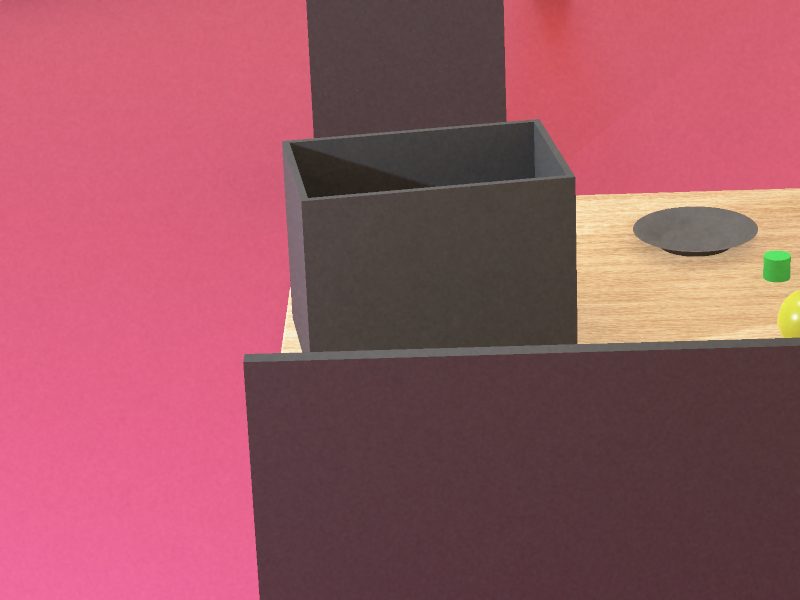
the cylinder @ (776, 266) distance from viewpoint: 3.0 meters.
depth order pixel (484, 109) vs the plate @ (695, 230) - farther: Pixel (484, 109).
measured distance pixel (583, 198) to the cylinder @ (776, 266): 0.4 meters.
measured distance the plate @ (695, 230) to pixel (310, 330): 0.6 meters.
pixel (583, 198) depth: 3.3 meters.
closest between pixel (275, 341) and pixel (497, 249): Pixel (497, 249).
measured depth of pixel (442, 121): 4.9 meters.
